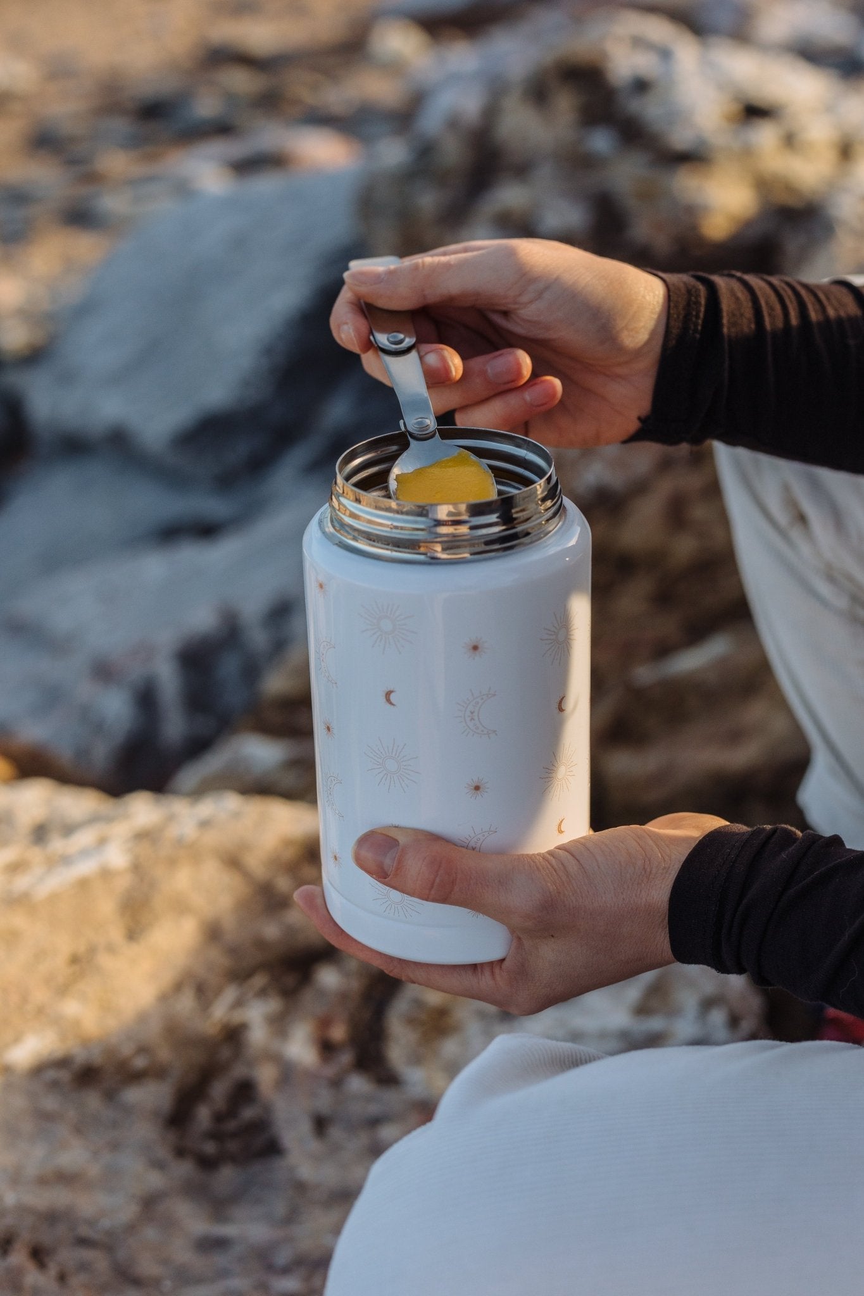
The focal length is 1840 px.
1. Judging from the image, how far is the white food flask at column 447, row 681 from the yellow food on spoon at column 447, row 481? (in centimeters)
7.1
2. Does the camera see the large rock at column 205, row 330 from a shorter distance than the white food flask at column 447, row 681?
no
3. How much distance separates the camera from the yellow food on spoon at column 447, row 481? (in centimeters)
63.1
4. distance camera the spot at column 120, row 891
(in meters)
0.880
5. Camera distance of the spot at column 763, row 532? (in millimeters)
828
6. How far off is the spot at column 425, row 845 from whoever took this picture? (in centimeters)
62.9
